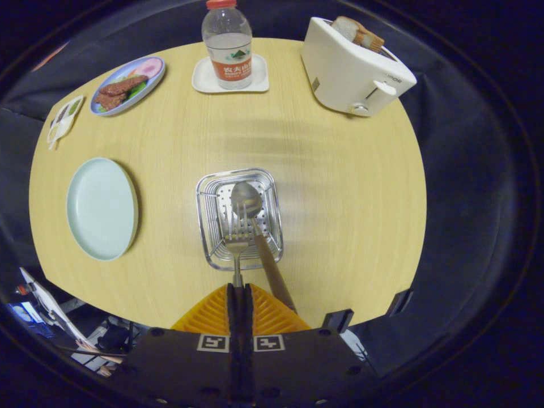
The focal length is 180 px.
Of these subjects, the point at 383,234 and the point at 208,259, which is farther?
the point at 383,234

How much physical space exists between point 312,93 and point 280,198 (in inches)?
9.61

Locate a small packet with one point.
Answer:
[64,119]

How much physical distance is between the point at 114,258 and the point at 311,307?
1.241 feet

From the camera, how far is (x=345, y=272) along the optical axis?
295mm

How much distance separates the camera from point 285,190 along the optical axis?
279 millimetres

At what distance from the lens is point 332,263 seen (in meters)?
0.291

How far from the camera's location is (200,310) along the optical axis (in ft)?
0.277

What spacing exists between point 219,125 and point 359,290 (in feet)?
1.449

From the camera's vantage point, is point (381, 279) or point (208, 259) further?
point (381, 279)

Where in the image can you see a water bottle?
(228, 45)

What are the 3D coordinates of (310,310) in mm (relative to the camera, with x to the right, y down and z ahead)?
(84, 232, 289)

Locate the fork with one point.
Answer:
[237, 241]

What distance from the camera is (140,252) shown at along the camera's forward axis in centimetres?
25.0

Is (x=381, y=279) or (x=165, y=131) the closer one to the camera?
(x=165, y=131)

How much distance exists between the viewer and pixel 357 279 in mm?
299

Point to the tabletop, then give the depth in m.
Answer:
[339,215], 0.291 m

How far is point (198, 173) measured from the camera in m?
0.265

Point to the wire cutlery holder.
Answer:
[213,198]

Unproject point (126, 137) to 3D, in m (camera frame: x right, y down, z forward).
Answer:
(-0.267, -0.150, 0.240)

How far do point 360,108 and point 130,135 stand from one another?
411 millimetres

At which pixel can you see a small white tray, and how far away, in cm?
(203,80), 25.0 cm

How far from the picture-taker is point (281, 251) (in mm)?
273
